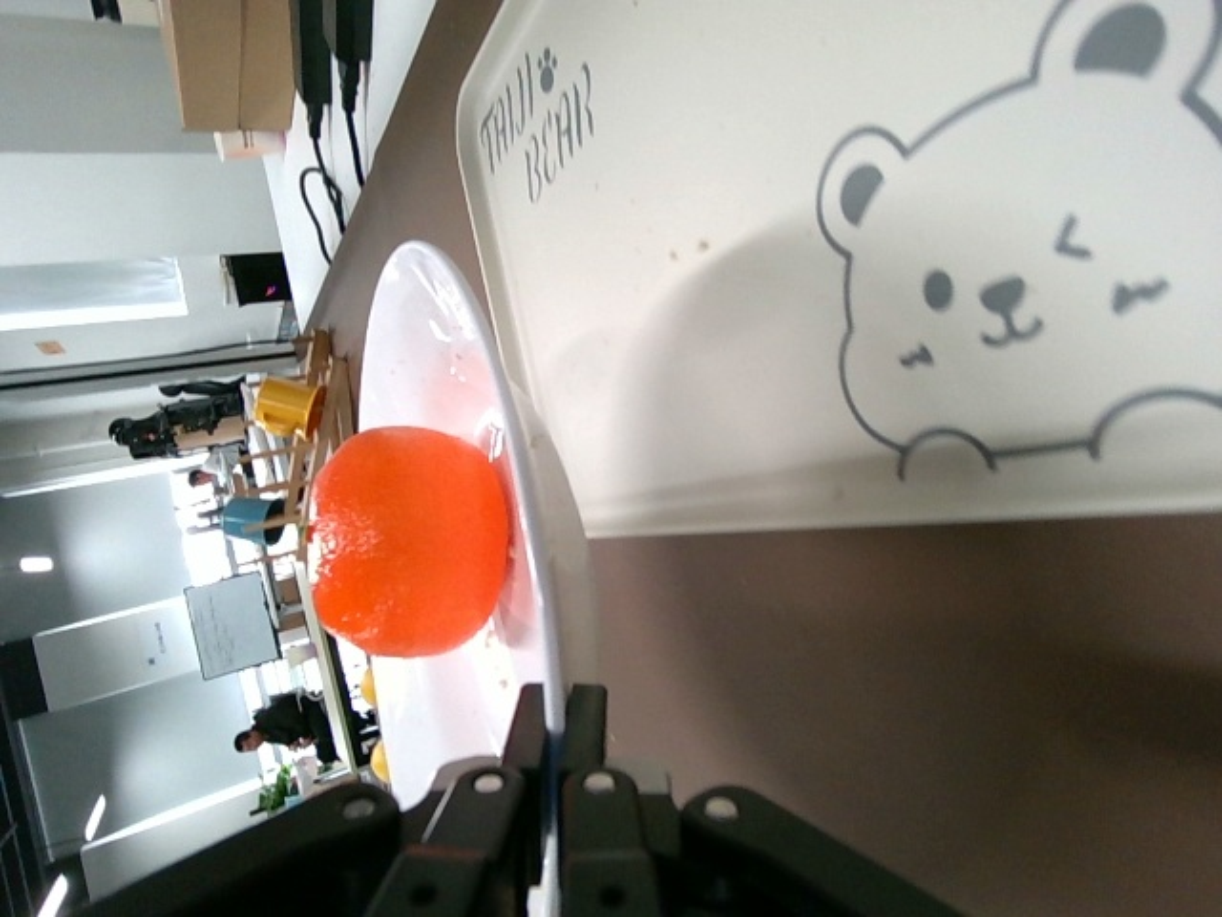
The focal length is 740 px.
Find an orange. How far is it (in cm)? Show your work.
Pixel: (409, 526)
Endpoints: (409, 428), (409, 656)
Size in pixels = 656 - 428 = 228 px
Actual size ~ 6.5 cm
Depth = focal length * actual size / size in pixels = 740 * 6.5 / 228 = 21.1 cm
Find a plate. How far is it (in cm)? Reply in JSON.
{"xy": [430, 373], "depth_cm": 24.2}
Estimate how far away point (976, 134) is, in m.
0.180
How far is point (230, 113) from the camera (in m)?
0.934
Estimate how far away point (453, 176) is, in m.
0.495
